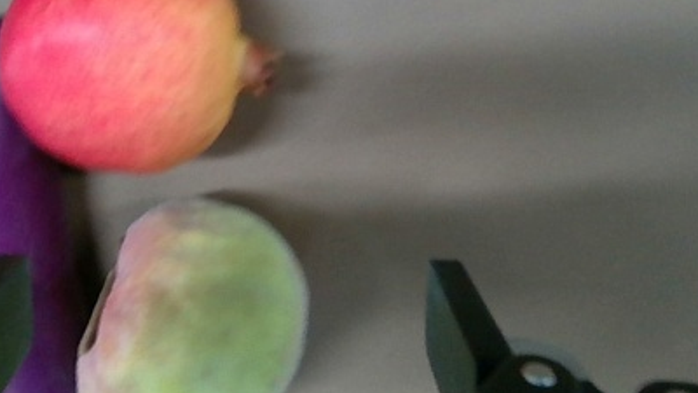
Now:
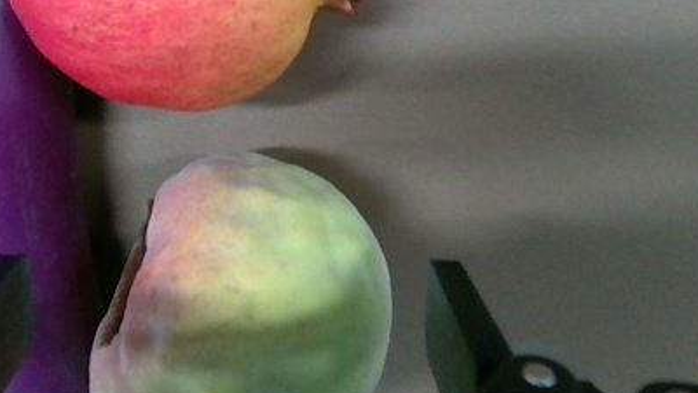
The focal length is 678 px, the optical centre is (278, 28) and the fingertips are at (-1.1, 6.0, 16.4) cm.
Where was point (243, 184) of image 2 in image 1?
[186, 227]
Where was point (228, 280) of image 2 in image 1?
[172, 301]
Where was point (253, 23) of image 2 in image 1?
[183, 113]
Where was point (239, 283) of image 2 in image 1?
[181, 303]
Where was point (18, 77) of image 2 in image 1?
[14, 150]
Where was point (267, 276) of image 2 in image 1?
[201, 297]
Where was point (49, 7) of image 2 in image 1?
[34, 107]
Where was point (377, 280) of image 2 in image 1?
[289, 295]
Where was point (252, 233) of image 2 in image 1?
[190, 265]
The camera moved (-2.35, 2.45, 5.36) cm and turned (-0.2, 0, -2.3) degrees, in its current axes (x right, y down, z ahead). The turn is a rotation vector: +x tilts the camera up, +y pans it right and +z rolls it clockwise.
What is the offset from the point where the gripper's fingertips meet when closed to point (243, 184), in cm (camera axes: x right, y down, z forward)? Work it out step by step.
Same point in image 1: (186, 227)
Lens distortion: small
Without the rotation = (186, 227) rotated by (0.2, 0, 2.3) degrees = (178, 221)
Parallax in x = 178 − 243 = -65 px
Pixels from centre = 178 − 278 = -100 px
Depth = (focal length × move right − pixels from centre × move ahead) ÷ parallax = (678 × (-2.35) − (-100) × 5.36) ÷ (-65) = (-1593.3 − (-536)) ÷ (-65) = -1057.3 ÷ (-65) = 16.3 cm
Right of the camera = (x − centre x) × depth ÷ focal length = (243 − 278) × 16.3 ÷ 678 = -0.8 cm
Down from the camera = (y − centre y) × depth ÷ focal length = (184 − 28) × 16.3 ÷ 678 = 3.8 cm
Offset = (right, down, depth) − fingertips = (-0.8, 3.8, 16.3) − (-1.1, 6.0, 16.4) = (0.3, -2.2, -0.1) cm
If I closed now, would that point be between the fingertips? no
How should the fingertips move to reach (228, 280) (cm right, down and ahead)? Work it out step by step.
Same point in image 1: (172, 301)
Lens distortion: small
Without the rotation = (172, 301) rotated by (0.2, 0, 2.3) degrees = (161, 294)
Parallax in x = 161 − 228 = -67 px
Pixels from centre = 161 − 278 = -117 px
Depth = (focal length × move right − pixels from centre × move ahead) ÷ parallax = (678 × (-2.35) − (-117) × 5.36) ÷ (-67) = (-1593.3 − (-627.12)) ÷ (-67) = -966.18 ÷ (-67) = 14.4 cm
Right of the camera = (x − centre x) × depth ÷ focal length = (228 − 278) × 14.4 ÷ 678 = -1.1 cm
Down from the camera = (y − centre y) × depth ÷ focal length = (280 − 28) × 14.4 ÷ 678 = 5.4 cm
Offset = (right, down, depth) − fingertips = (-1.1, 5.4, 14.4) − (-1.1, 6.0, 16.4) = (0.0, -0.6, -2.0) cm
If I closed now, would that point be between the fingertips? yes
